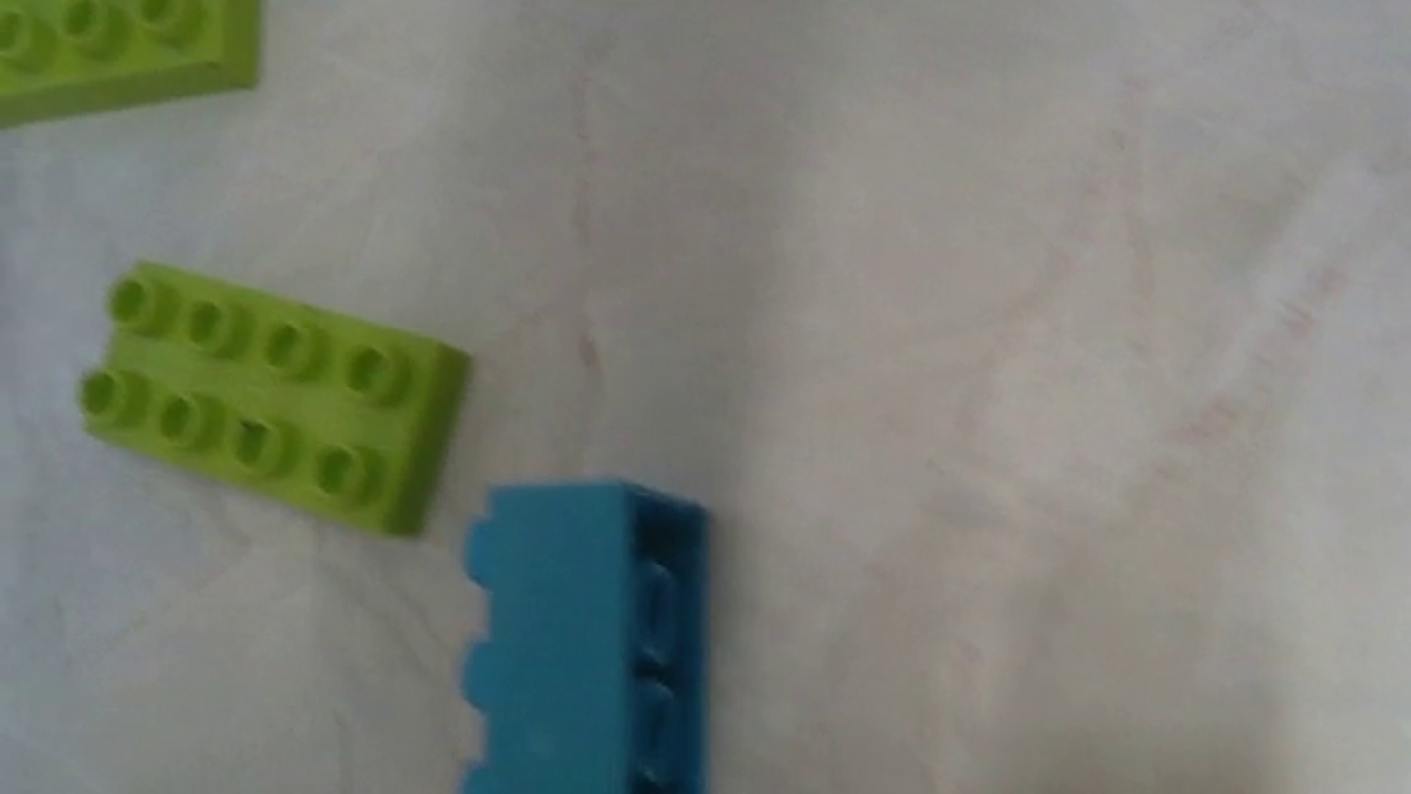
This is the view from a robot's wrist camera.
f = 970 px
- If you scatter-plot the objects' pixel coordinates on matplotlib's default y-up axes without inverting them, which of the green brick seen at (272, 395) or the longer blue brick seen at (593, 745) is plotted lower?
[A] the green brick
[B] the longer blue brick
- [A]
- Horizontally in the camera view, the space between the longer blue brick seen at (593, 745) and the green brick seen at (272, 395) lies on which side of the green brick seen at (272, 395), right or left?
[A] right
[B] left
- [A]
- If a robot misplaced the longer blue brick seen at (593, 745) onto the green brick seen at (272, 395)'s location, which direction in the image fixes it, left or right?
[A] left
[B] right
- [B]
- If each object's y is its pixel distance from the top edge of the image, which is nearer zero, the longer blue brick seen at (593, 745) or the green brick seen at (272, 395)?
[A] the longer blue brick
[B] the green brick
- [B]
